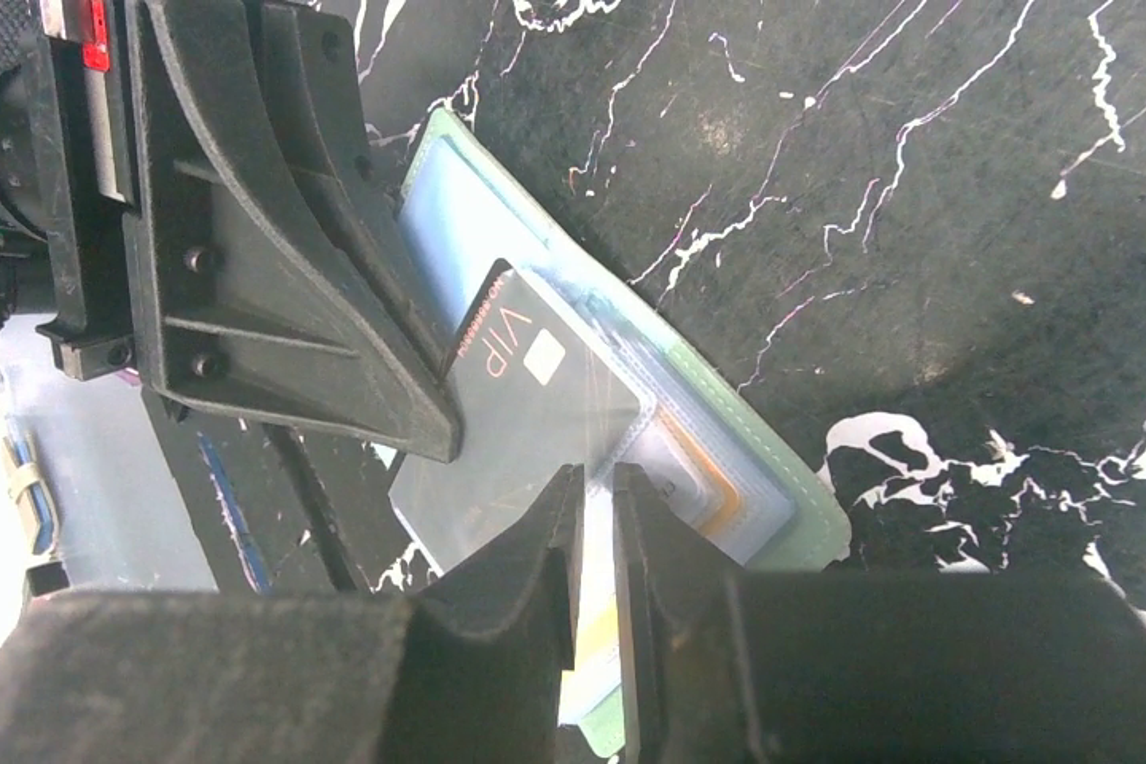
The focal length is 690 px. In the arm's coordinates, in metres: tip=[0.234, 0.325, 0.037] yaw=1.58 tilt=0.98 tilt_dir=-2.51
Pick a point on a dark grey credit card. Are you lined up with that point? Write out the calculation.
Dark grey credit card: pixel (529, 358)
Where the gripper would land if it went straight down: (668, 455)
Offset right in the image ≈ -0.026 m
Offset up in the image ≈ 0.023 m
Image right, in the arm's axes = (cos(yaw), sin(yaw)) = (cos(1.58), sin(1.58)) = (-0.009, 1.000)
Image up, in the arm's axes = (-sin(yaw), cos(yaw)) = (-1.000, -0.009)
Move = offset right × image right + offset up × image up = -0.026 × (-0.009, 1.000) + 0.023 × (-1.000, -0.009) = (-0.023, -0.026) m
Target = tip + move = (0.234, 0.325) + (-0.023, -0.026) = (0.211, 0.299) m
Distance to move = √((-0.023)² + (-0.026)²) = 0.035 m
Lined up (within 0.02 m)? 0.035 ≥ 0.02, so no
